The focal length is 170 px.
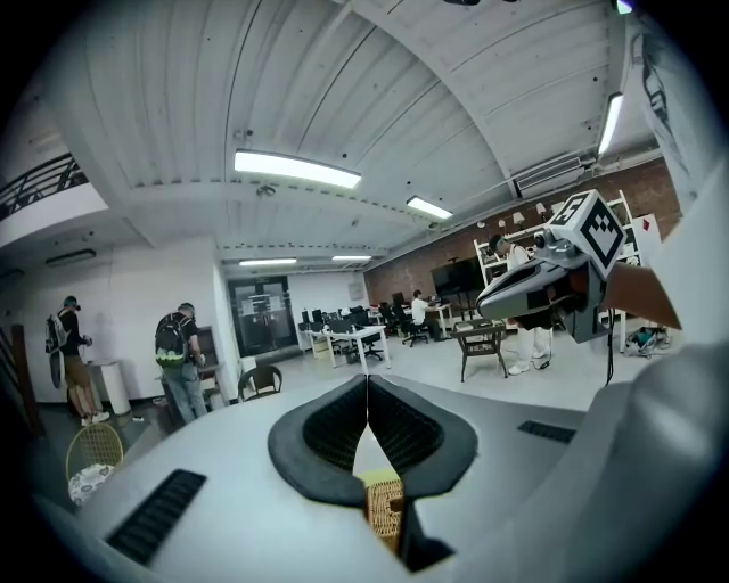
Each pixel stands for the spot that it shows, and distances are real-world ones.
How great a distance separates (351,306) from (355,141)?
4541 millimetres

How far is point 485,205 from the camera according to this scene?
3.185m

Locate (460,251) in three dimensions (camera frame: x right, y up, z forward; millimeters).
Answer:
(2380, 971, 3873)

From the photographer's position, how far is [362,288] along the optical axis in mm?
5744

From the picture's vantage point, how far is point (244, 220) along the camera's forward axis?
7.533 ft

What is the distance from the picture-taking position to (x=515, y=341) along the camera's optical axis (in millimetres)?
2282

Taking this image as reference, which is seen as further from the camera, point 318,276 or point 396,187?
point 318,276

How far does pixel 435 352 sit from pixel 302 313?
11.967ft

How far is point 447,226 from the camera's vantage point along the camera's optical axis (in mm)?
4002

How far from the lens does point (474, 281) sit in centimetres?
328.1

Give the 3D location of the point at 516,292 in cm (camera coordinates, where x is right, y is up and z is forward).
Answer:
(15.9, -0.2, 14.6)

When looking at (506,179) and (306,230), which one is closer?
(506,179)

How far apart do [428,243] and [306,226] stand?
3.154 m

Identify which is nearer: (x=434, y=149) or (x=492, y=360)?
(x=434, y=149)

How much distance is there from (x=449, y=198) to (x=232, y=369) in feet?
16.843

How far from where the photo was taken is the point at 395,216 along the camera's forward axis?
319.4 cm

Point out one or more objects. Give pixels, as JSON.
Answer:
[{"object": "wicker box", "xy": [385, 507]}]

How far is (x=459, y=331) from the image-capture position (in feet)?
5.896
